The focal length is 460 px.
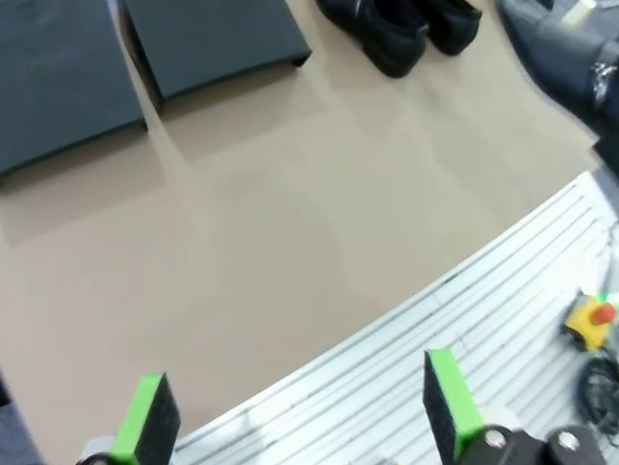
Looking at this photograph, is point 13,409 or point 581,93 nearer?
point 581,93

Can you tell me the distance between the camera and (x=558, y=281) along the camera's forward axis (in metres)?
0.808

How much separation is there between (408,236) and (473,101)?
29.3 cm

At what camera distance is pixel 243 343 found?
1.681 feet

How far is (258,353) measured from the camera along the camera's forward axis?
0.513 meters

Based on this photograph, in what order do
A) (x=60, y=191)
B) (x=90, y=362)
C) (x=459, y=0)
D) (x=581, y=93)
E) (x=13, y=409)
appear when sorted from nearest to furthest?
1. (x=581, y=93)
2. (x=90, y=362)
3. (x=60, y=191)
4. (x=459, y=0)
5. (x=13, y=409)

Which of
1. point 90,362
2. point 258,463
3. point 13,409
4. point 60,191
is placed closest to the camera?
point 90,362

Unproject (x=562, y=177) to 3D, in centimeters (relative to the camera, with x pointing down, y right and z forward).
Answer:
(-9.7, 44.0, 71.7)

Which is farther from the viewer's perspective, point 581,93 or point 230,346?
point 230,346

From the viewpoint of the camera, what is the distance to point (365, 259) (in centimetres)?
58.1

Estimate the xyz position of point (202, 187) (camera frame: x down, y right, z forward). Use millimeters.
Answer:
(-57, -133, 566)

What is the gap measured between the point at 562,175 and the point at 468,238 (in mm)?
257

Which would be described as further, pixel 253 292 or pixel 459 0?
pixel 459 0

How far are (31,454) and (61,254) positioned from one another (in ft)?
3.602

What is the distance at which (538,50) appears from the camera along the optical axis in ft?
1.384

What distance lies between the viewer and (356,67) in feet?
2.256

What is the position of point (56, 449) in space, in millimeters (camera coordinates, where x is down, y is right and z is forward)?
(241, -281, 421)

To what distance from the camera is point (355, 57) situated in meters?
0.694

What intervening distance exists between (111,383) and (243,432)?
22.6cm

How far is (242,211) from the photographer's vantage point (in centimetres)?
56.6

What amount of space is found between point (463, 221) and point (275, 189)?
271 millimetres

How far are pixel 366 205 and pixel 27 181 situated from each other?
0.448 meters

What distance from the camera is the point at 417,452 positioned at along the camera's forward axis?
2.119 ft
